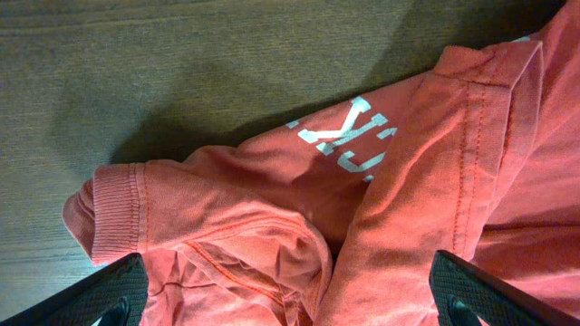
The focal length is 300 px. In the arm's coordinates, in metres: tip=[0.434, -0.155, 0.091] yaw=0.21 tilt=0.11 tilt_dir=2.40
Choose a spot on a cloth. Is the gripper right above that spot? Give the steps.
Cloth: at (430, 167)
Spot straight below the gripper: (300, 166)
Offset right in the image ~ 0.067 m
Offset up in the image ~ 0.011 m
Image right, in the arm's axes = (cos(yaw), sin(yaw)) = (cos(0.21), sin(0.21)) = (0.978, 0.208)
Image up, in the arm's axes = (-sin(yaw), cos(yaw)) = (-0.208, 0.978)
Move = offset right * image right + offset up * image up = 0.067 * (0.978, 0.208) + 0.011 * (-0.208, 0.978) = (0.063, 0.025) m
Goal = tip + move = (0.434, -0.155) + (0.063, 0.025) = (0.497, -0.130) m
Length of the move = sqrt(0.063**2 + 0.025**2) = 0.068 m
Lined up (within 0.02 m)? 0.068 >= 0.02, so no
